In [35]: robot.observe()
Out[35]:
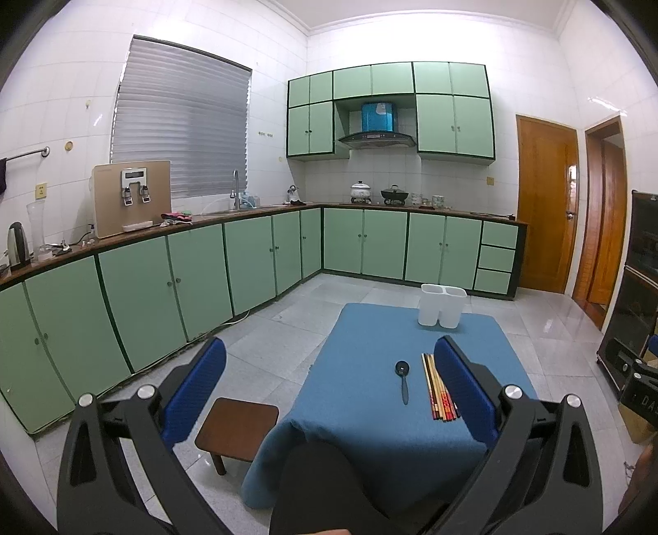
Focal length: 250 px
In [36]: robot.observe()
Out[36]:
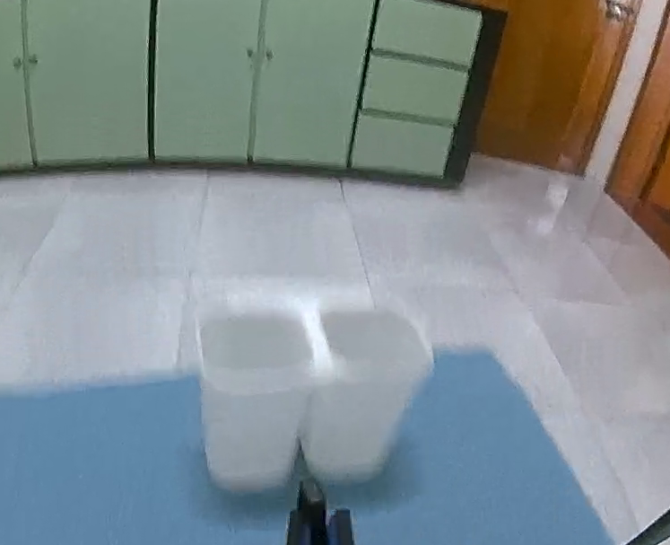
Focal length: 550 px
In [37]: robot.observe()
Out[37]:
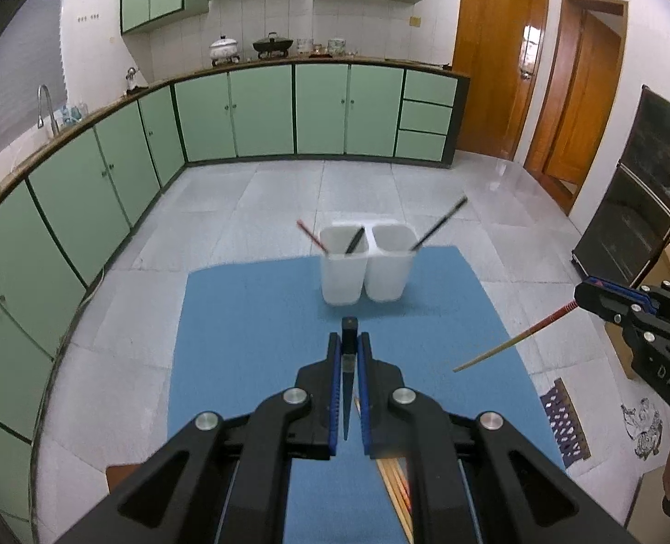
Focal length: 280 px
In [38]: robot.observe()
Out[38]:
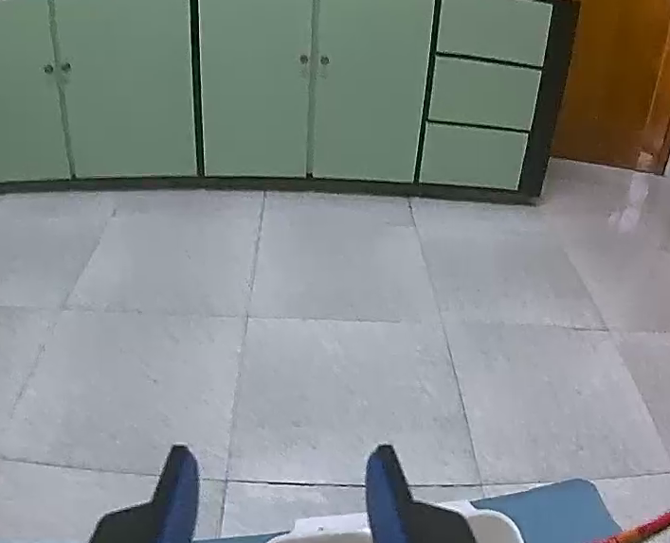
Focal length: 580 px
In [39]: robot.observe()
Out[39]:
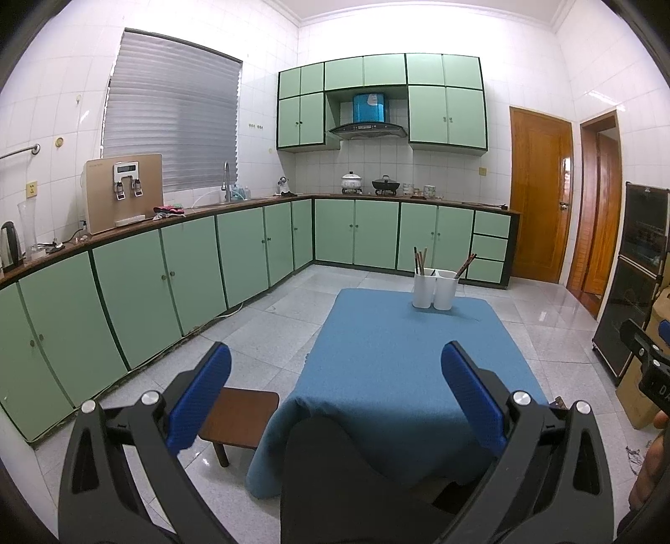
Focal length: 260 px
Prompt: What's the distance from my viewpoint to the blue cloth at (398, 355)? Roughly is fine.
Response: around 2 ft

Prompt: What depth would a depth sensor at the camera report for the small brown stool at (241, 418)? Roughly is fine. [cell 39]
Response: around 2 ft

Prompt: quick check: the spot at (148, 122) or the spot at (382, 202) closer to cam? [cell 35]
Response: the spot at (148, 122)

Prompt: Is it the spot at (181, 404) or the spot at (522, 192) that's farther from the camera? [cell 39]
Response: the spot at (522, 192)

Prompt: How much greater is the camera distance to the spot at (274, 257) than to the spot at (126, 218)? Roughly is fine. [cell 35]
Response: around 3 ft

